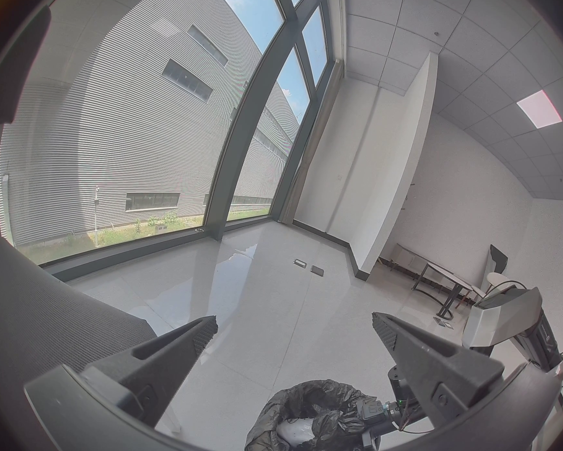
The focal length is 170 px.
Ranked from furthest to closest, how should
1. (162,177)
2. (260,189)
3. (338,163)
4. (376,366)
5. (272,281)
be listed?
(338,163)
(260,189)
(272,281)
(162,177)
(376,366)

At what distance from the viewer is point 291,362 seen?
52.5cm

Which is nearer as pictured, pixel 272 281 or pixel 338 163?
pixel 272 281

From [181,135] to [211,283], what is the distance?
839 mm

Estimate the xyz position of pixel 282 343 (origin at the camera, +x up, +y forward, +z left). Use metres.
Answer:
(-0.495, 0.608, -0.003)

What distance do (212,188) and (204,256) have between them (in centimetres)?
53.6

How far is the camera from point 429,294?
1.755m

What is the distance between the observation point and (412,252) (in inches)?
85.83

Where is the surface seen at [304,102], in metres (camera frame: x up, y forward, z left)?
(1.784, 2.119, -0.315)

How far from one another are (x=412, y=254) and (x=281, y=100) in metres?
2.794

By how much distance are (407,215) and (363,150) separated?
4.177 feet

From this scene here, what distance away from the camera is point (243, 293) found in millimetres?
842

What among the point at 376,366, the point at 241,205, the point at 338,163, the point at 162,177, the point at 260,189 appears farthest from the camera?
the point at 338,163

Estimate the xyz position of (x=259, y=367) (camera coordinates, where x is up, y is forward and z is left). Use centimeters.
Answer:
(-49.7, 47.2, 8.1)

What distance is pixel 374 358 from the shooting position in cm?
62.0

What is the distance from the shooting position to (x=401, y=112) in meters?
2.090

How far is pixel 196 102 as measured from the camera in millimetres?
788

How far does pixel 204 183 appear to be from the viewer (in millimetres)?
1161

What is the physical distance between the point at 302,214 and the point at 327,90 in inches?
81.11

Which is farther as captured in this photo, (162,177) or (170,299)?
(162,177)

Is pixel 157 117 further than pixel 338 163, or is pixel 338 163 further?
pixel 338 163

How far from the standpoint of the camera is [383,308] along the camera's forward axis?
3.707 ft

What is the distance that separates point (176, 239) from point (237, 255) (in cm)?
43.9
